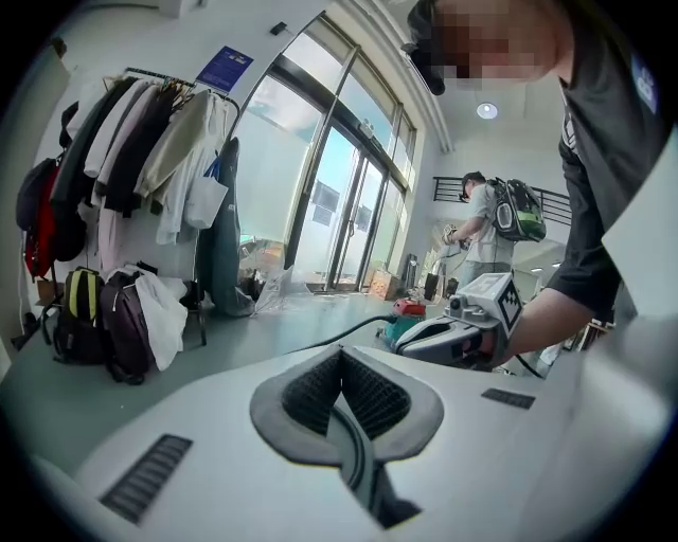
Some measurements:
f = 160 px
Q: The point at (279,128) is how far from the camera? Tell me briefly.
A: The camera is separated from the point at (279,128) by 135.8 centimetres.
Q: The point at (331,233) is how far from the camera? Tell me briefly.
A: The camera is separated from the point at (331,233) by 226.9 centimetres.
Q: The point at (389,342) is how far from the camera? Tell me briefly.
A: The camera is separated from the point at (389,342) by 132.3 centimetres.
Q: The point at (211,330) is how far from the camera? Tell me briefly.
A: The camera is separated from the point at (211,330) by 86.9 centimetres.
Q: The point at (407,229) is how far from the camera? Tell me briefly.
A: The camera is separated from the point at (407,229) by 345.4 centimetres.
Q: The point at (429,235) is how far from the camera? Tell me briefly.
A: The camera is separated from the point at (429,235) by 453.3 centimetres.
